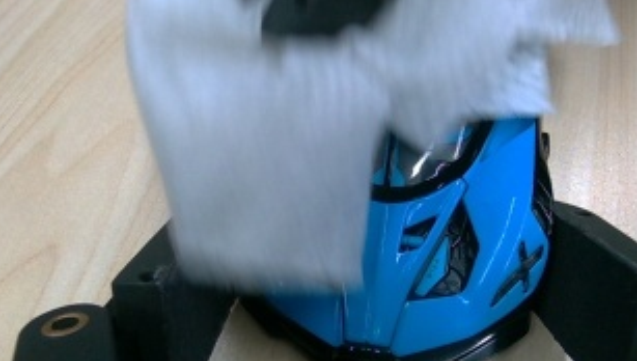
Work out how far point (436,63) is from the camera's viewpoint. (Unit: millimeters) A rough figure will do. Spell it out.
Seventy-six millimetres

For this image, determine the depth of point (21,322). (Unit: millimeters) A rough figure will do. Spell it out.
One hundred ten millimetres

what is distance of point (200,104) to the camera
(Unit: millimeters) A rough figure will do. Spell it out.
Sixty-nine millimetres

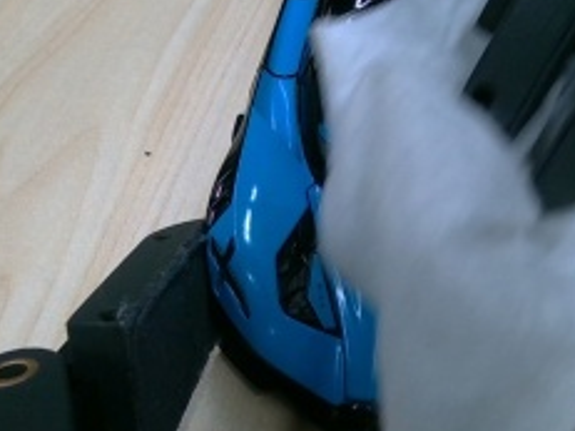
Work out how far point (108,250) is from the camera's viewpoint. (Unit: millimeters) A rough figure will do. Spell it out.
One hundred twenty-five millimetres

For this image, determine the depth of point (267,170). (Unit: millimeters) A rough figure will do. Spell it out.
Ninety millimetres

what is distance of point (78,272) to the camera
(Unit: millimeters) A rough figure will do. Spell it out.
One hundred twenty-four millimetres

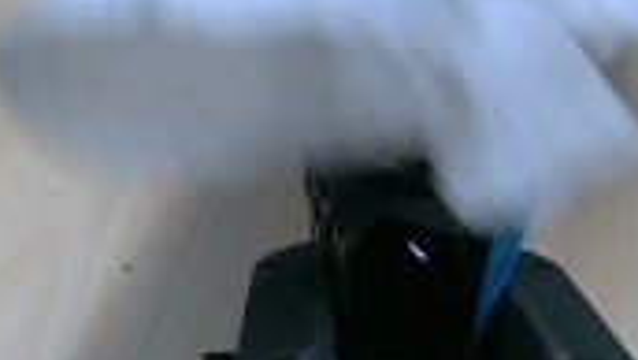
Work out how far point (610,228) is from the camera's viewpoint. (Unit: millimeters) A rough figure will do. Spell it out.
One hundred sixty-seven millimetres

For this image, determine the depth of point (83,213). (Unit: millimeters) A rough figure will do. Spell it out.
One hundred sixty-seven millimetres

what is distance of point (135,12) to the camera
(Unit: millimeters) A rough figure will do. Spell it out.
Sixty-two millimetres

